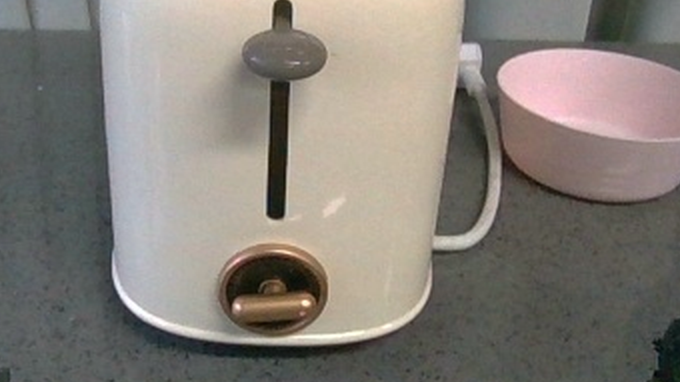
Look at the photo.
Question: my fingertips and the cream toaster located at [281, 103], less than 12 centimeters apart?
Answer: No

